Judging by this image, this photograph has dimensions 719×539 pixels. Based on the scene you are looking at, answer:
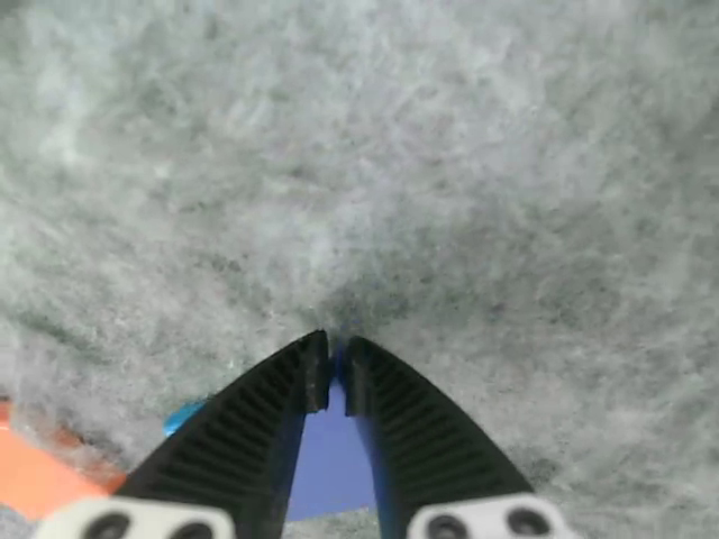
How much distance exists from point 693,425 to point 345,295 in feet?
0.306

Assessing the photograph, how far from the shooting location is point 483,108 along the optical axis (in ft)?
0.314

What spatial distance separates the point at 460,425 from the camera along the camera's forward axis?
95 millimetres

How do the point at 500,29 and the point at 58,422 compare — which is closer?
the point at 500,29

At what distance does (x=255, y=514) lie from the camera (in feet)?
0.251

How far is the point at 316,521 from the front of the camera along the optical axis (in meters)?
0.150

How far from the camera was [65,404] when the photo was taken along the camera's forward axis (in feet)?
0.434

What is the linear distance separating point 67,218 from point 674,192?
4.95 inches

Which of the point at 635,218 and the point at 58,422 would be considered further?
the point at 58,422

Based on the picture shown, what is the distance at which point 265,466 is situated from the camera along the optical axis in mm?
85

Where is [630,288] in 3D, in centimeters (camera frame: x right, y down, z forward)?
(5.7, 0.4, 11.1)

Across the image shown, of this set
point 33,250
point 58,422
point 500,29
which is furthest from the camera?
point 58,422

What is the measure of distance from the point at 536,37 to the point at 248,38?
0.169 feet

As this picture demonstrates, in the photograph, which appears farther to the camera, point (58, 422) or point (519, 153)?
point (58, 422)

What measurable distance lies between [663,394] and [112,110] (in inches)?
5.41

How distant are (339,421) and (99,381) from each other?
62 millimetres

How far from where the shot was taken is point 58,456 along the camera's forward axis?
12.8cm

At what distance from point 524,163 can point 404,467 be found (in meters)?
0.061

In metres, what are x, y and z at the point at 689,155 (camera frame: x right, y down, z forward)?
(0.062, -0.022, 0.099)

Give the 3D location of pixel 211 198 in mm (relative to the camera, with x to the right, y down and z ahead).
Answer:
(-33, -15, 105)

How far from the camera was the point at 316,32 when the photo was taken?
91 mm

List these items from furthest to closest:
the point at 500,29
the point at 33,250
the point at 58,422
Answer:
the point at 58,422, the point at 33,250, the point at 500,29

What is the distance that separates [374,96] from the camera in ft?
0.312
